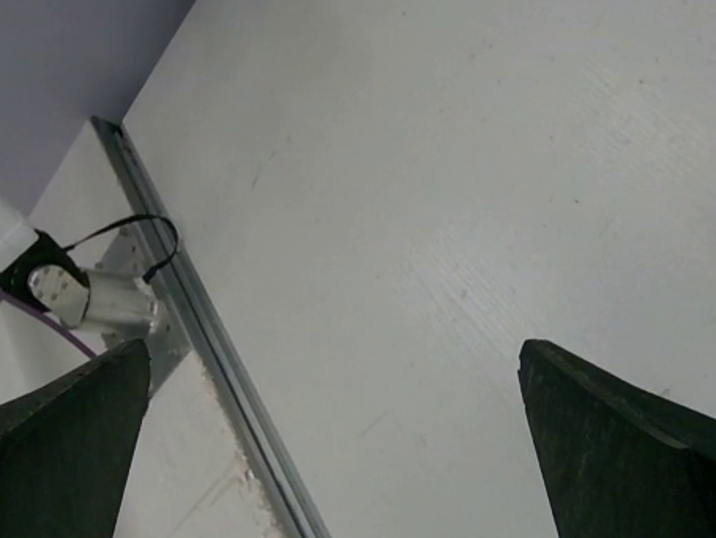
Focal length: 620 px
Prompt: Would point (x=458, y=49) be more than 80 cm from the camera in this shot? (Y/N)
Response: N.

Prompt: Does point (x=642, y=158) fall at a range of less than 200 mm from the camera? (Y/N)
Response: N.

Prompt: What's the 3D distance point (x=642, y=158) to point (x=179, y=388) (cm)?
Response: 46.4 cm.

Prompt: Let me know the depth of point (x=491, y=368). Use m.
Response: 0.425 m.

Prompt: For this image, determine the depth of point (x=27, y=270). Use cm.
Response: 52.6 cm.

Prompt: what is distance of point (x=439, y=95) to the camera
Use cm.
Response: 48.3 cm.

